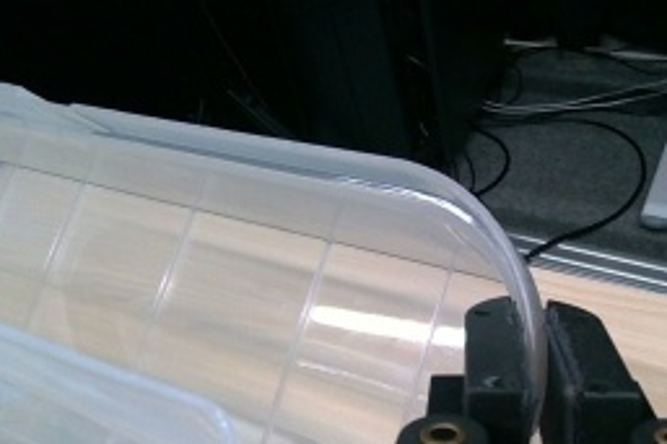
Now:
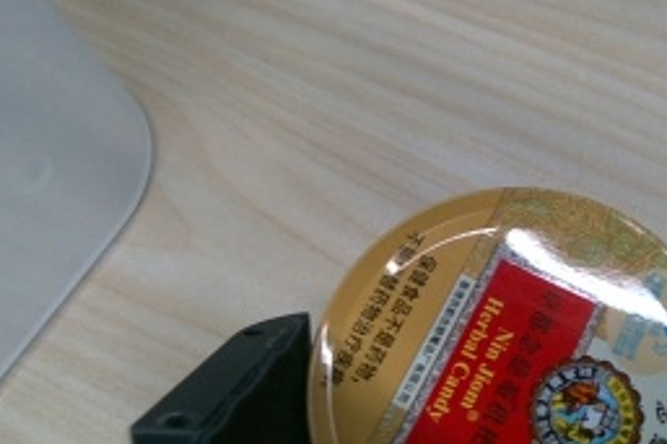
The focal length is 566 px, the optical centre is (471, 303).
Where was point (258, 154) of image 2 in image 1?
out of view
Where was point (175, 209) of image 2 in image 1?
out of view
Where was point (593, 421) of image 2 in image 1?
out of view
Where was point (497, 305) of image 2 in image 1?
out of view
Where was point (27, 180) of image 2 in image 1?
out of view
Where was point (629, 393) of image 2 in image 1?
out of view
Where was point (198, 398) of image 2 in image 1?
on the gripper
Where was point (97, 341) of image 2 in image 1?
out of view
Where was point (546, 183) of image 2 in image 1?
out of view
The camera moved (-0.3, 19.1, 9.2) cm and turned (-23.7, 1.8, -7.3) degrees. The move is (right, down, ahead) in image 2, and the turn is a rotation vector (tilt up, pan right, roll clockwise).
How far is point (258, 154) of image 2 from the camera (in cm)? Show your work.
In image 1: out of view, so can't triangulate
Depth ≈ 13.1 cm
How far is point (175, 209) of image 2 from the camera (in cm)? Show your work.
In image 1: out of view, so can't triangulate
Depth ≈ 12.7 cm
